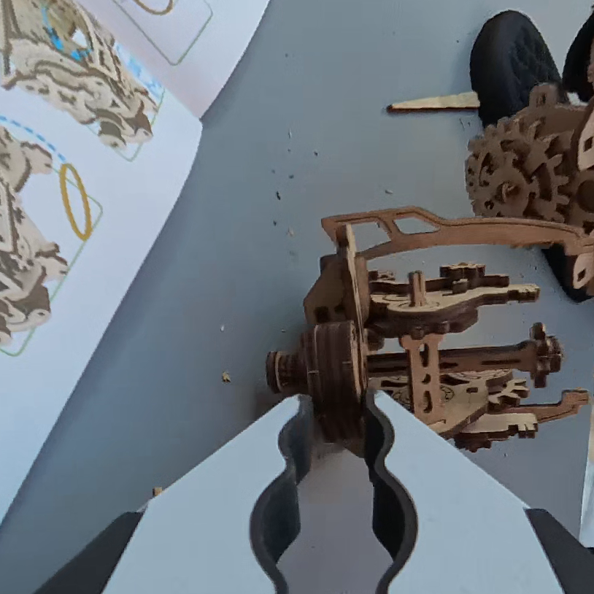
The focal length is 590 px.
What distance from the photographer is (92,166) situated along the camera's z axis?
151mm

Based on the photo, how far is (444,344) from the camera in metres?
0.27

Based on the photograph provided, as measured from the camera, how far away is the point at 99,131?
0.512 ft

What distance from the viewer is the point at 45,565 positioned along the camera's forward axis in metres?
0.12
